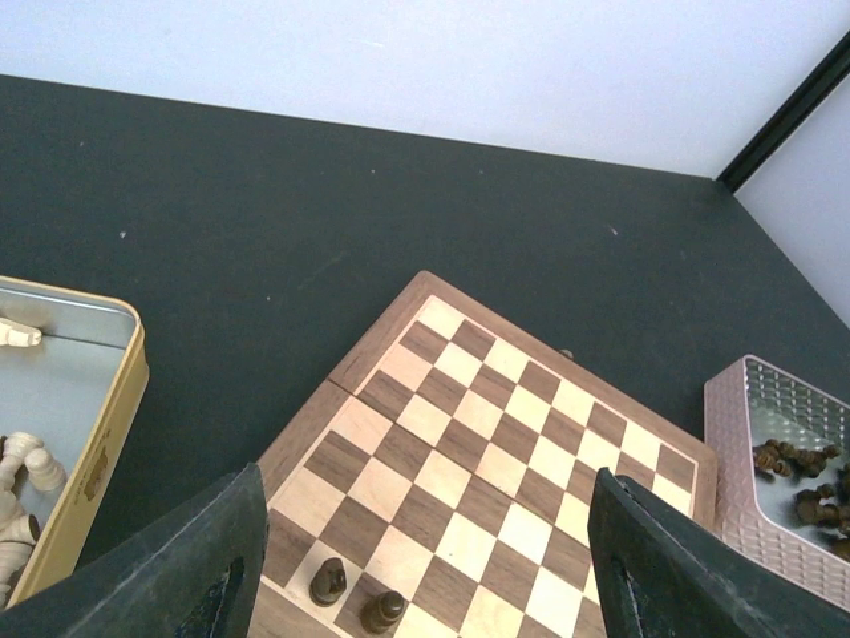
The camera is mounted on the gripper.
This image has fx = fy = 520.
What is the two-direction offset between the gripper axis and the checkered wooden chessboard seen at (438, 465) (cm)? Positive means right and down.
(0.4, 15.6)
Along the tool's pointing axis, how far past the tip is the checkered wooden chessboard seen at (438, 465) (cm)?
19.0
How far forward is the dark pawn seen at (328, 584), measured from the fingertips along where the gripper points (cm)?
9.2
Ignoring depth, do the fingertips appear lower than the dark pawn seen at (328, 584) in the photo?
no
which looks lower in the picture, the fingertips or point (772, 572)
point (772, 572)
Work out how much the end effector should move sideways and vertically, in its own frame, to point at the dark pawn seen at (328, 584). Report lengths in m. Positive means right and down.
(-0.048, 0.143)
